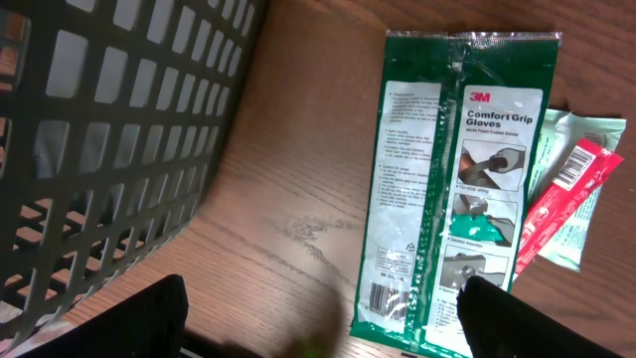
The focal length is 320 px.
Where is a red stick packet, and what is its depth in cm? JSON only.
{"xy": [592, 162], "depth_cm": 24.3}
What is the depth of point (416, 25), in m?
0.292
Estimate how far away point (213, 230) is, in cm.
34.6
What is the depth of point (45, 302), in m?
0.160
